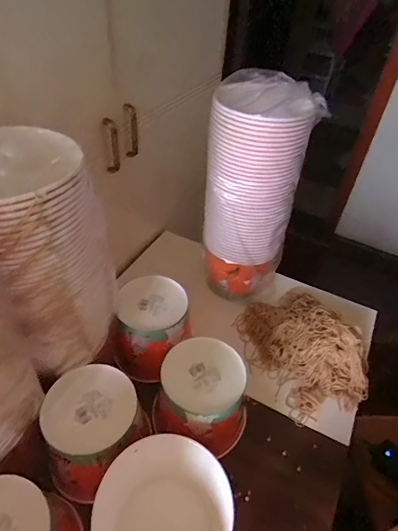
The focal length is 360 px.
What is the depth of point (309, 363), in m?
0.689
